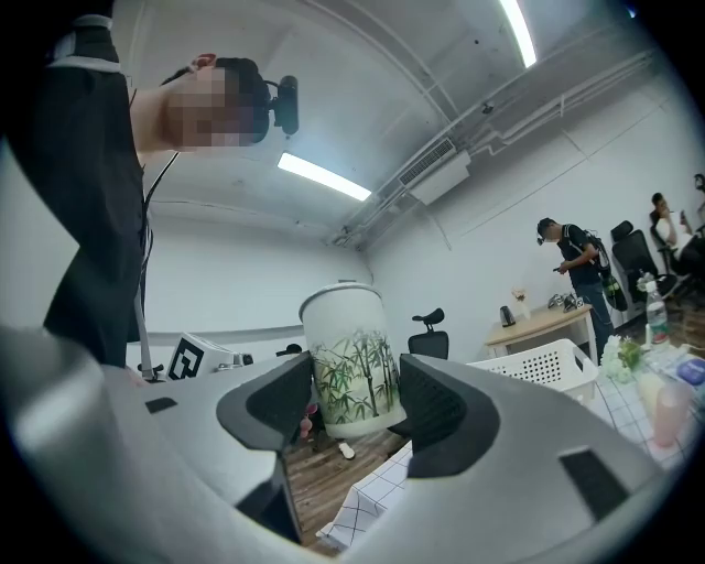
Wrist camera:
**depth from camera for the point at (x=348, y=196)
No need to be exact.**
272 centimeters

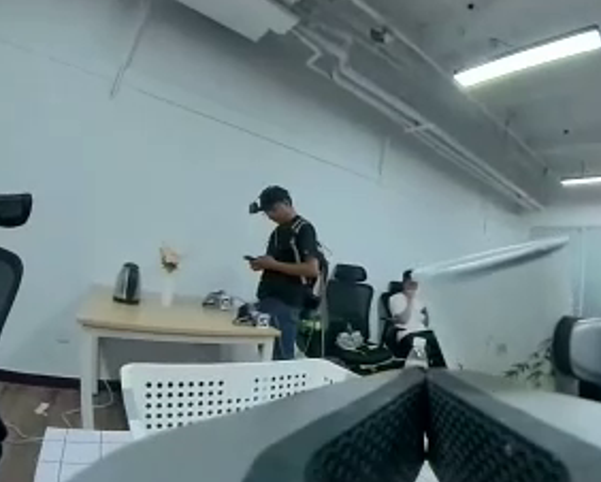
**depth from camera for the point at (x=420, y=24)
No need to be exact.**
265 centimeters

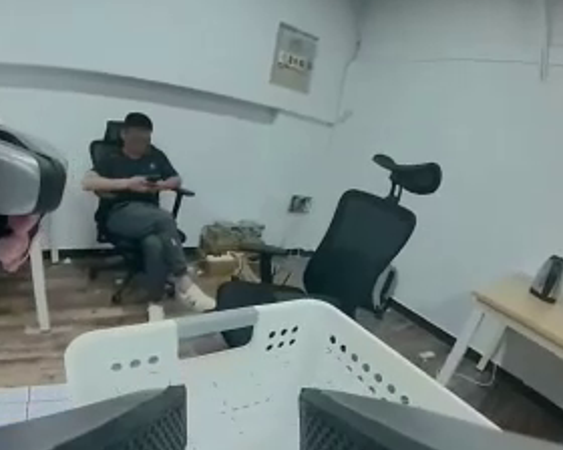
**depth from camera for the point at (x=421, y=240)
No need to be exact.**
244 centimeters

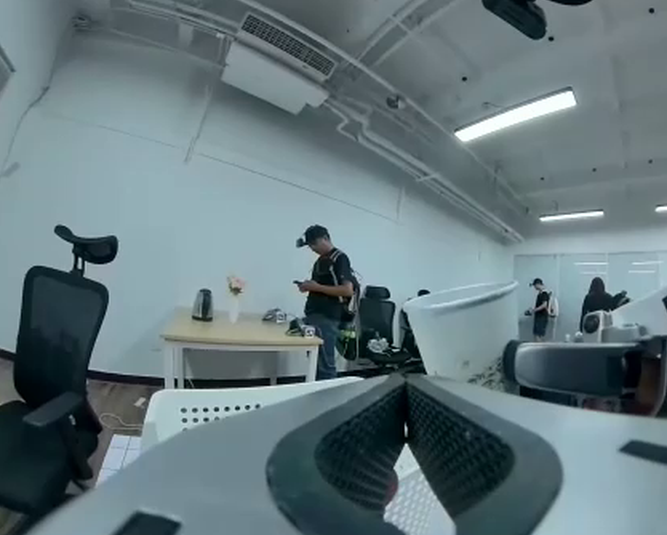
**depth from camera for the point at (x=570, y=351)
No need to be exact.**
9 centimeters

